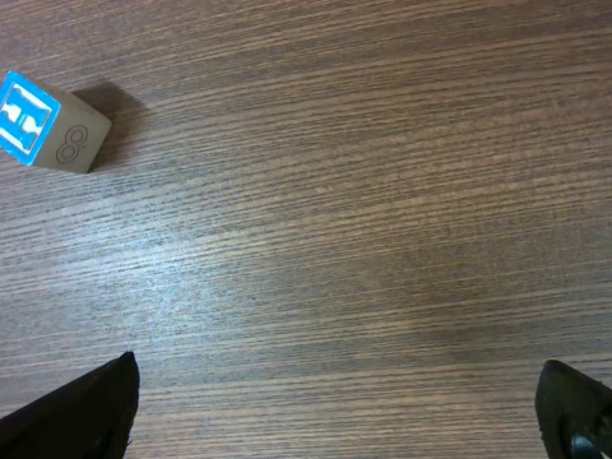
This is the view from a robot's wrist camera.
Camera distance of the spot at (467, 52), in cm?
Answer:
Around 16.5 cm
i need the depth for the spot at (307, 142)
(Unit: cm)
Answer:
Around 18.2 cm
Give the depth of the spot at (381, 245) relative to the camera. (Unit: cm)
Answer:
Around 17.4 cm
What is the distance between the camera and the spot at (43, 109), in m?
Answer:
Around 0.181 m
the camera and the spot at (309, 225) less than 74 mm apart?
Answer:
No
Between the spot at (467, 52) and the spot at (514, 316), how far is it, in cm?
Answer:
Around 11.0 cm
